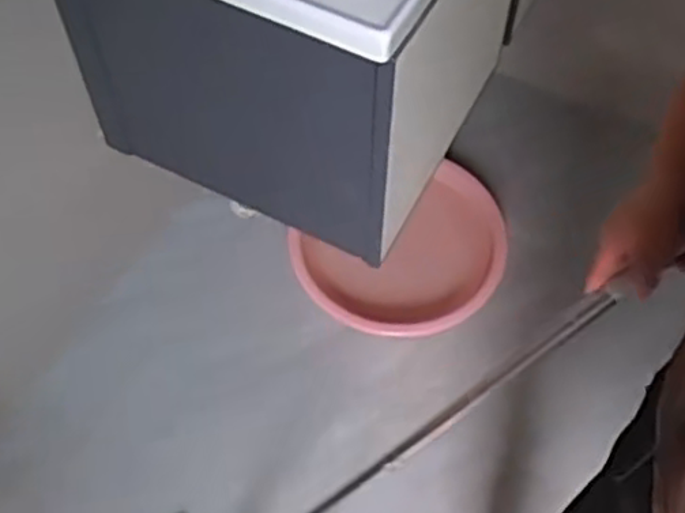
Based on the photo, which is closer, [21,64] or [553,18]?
[21,64]

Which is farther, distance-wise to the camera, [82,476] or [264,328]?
[264,328]

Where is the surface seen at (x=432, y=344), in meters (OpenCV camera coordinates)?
(0.155, 0.148, 1.465)

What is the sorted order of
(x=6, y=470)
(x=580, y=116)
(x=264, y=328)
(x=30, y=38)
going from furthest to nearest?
1. (x=580, y=116)
2. (x=264, y=328)
3. (x=6, y=470)
4. (x=30, y=38)

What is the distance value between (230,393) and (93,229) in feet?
1.15

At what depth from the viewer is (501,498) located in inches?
54.69

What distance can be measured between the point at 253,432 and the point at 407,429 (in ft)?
0.82

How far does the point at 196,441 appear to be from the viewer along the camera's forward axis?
1.38 metres

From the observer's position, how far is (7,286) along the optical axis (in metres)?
1.29

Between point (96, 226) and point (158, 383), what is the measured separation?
0.904 feet

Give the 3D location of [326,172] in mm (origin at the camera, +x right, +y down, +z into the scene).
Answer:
(-24, -127, 1231)

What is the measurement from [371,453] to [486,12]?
0.73 meters

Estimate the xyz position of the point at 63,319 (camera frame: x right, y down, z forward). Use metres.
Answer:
(-0.439, 0.093, 1.363)

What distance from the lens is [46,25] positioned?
1.06 m

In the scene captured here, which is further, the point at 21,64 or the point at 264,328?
the point at 264,328

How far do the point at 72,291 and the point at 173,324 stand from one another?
7.34 inches

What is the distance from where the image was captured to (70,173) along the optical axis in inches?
49.81

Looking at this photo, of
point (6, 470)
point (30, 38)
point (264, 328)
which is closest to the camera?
point (30, 38)

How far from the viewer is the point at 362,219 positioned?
1182 millimetres

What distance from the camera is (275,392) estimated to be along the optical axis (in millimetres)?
1438

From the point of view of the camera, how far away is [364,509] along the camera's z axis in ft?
4.24

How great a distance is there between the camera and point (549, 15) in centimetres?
159.9

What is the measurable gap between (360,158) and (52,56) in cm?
43.9
